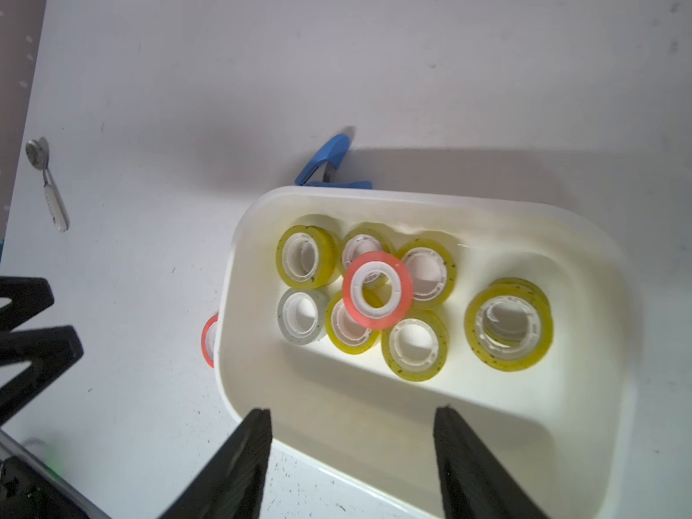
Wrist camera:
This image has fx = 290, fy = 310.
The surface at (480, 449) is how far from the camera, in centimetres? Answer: Approx. 7.4 cm
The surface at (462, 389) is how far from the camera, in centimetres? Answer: Approx. 21.4 cm
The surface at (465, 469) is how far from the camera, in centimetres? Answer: Approx. 7.2 cm
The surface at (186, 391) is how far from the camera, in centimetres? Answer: Approx. 31.7 cm
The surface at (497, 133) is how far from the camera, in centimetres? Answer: Approx. 21.8 cm
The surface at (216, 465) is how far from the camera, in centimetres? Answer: Approx. 7.0 cm
